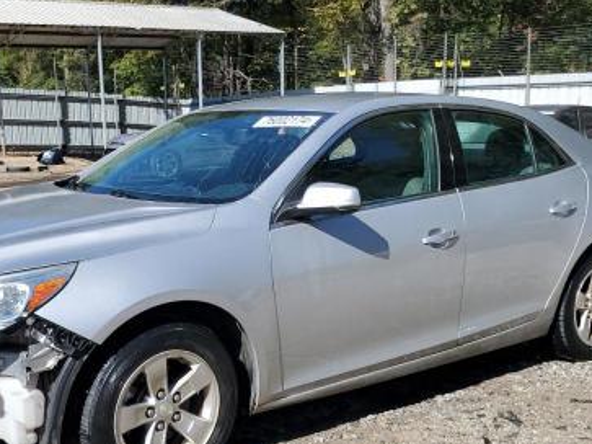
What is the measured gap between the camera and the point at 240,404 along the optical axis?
13.3 ft

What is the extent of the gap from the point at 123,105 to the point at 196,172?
3026cm

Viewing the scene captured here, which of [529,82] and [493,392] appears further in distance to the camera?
[529,82]

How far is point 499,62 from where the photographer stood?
27.5 meters

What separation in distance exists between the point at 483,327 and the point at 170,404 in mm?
1940

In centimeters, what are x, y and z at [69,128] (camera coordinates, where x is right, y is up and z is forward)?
(-800, 332, 3290)

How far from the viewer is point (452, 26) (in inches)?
1448

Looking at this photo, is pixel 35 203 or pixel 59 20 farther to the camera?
pixel 59 20

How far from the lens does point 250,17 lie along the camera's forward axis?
39.0 m

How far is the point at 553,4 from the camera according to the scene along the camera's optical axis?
120ft

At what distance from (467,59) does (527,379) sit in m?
23.3

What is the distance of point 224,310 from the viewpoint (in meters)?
3.80

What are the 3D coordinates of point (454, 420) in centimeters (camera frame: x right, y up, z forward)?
(79, -99, 470)

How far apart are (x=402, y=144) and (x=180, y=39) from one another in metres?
26.2

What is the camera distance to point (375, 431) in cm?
452

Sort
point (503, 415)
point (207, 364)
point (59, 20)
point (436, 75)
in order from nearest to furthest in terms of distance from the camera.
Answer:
point (207, 364) < point (503, 415) < point (59, 20) < point (436, 75)

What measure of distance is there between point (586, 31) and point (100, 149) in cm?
1549

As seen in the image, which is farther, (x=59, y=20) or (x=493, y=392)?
(x=59, y=20)

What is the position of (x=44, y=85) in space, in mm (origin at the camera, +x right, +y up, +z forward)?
(-12133, 6585, 45044)

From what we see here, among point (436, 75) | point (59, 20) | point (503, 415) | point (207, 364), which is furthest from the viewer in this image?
point (436, 75)

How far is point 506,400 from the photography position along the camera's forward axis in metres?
5.01

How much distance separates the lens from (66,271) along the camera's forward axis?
3.47m

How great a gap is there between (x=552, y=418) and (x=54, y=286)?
8.68 ft
